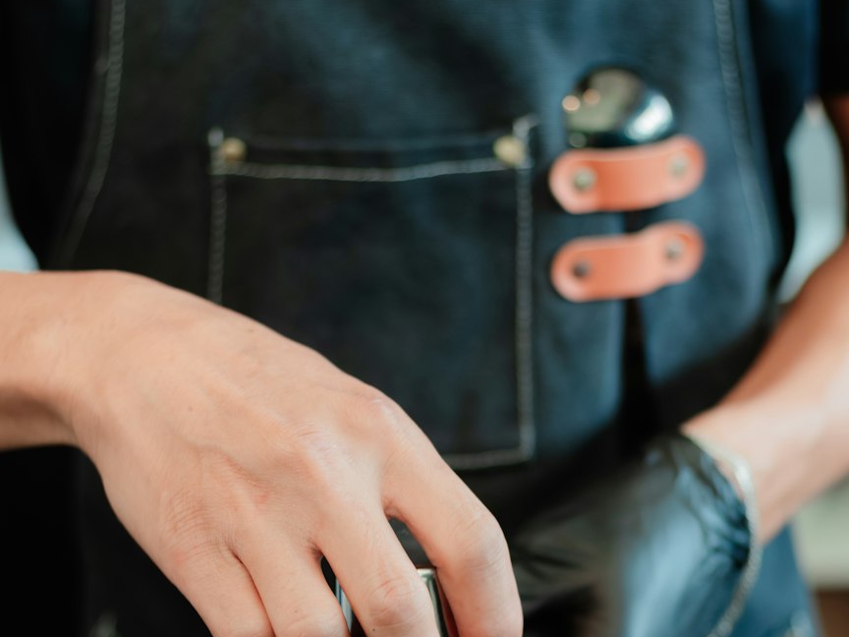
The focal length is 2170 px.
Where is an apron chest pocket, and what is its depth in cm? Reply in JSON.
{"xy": [394, 269], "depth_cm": 83.8}
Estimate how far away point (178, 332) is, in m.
0.69
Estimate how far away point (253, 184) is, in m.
0.83
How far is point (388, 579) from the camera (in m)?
0.64
